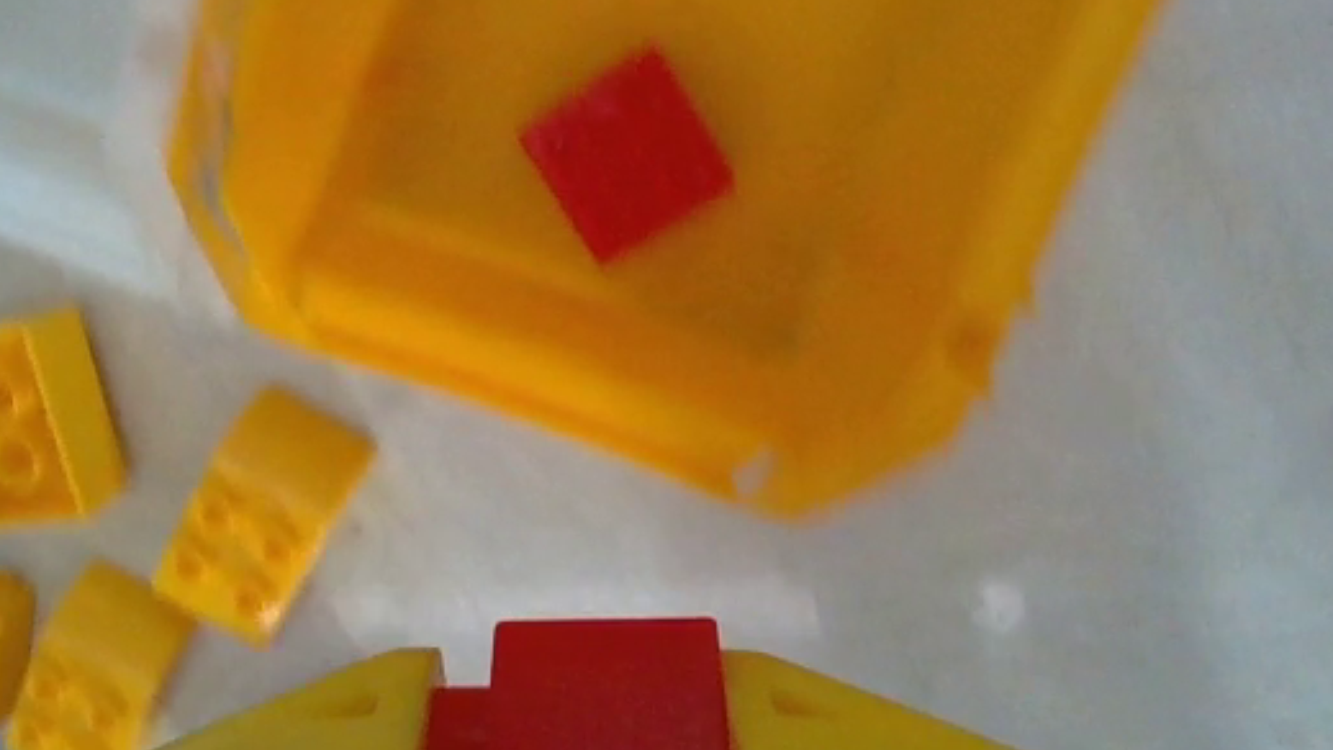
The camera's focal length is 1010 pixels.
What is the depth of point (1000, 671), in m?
0.238
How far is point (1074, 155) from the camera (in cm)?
13.2
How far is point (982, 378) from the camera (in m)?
0.143
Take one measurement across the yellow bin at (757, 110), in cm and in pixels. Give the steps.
Real size: about 12.5 cm
Opposite edges: (181, 110), (1103, 110)
Size in the image = 1103 - 181 = 922 px
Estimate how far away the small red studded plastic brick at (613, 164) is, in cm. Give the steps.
Real size: about 3.1 cm
Opposite edges: (557, 198), (698, 113)
Size in the image = sqrt((698 - 557)^2 + (198 - 113)^2) = 165 px
Distance from the camera = focal length * real size / size in the image = 1010 * 3.1 / 165 = 19.0 cm
